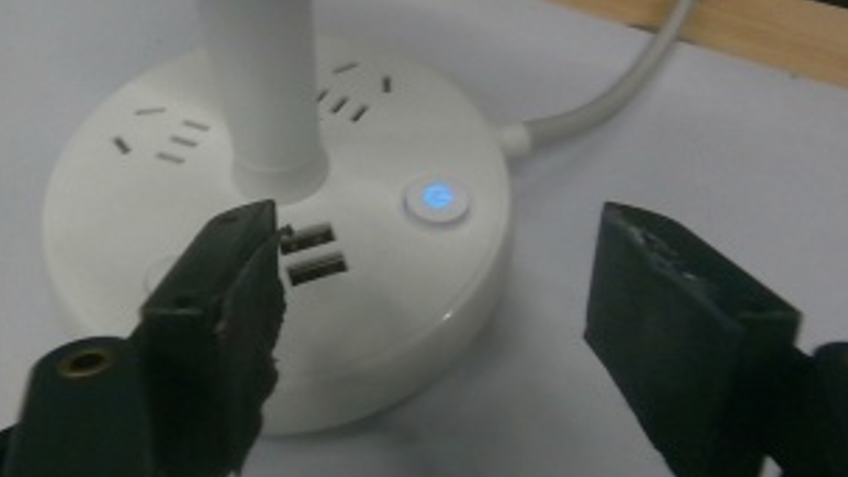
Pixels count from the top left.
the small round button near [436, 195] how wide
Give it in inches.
roughly 0.6 in
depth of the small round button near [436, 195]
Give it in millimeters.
It's about 148 mm away.
